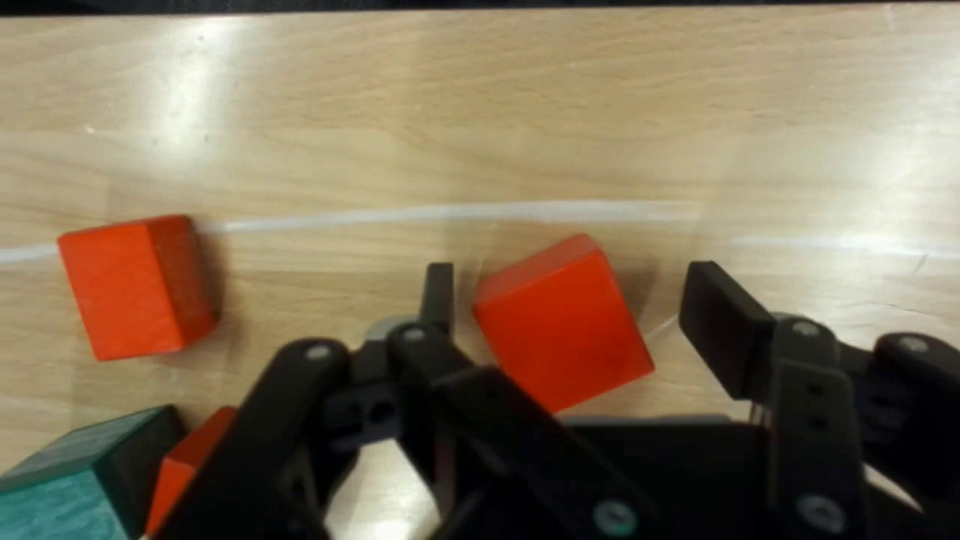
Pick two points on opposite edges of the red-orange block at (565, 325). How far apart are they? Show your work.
Real span ≈ 3.7 cm
Opposite edges: (496, 359), (624, 298)
Span in the image = sqrt((624 - 496)^2 + (359 - 298)^2) = 142 px
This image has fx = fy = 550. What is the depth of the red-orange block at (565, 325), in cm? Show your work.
Distance = focal length * real span / span in the image = 550 * 3.7 / 142 = 14.3 cm
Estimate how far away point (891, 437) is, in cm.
11.7
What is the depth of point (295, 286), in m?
0.177
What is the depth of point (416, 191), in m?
0.169
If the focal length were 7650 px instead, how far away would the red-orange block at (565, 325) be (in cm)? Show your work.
Distance = focal length * real span / span in the image = 7650 * 3.7 / 142 = 199.3 cm
